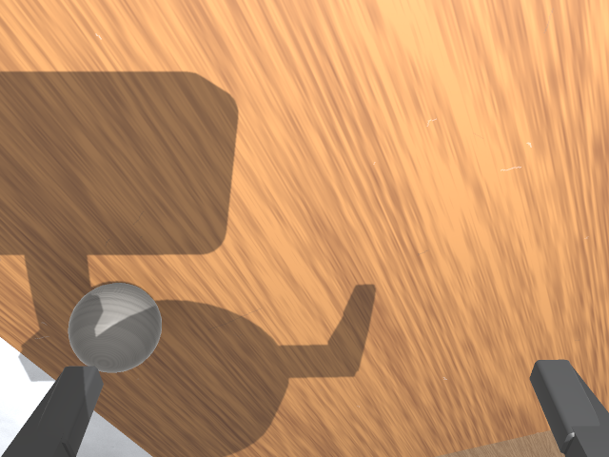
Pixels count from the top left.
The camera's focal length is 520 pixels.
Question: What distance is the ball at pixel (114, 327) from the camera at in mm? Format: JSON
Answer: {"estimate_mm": 234}

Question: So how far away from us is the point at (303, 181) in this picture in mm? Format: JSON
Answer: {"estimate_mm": 228}

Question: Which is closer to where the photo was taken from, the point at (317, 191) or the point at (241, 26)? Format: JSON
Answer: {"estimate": "point at (241, 26)"}

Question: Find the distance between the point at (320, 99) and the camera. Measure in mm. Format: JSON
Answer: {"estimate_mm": 204}

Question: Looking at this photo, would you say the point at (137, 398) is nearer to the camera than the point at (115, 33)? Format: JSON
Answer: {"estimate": false}

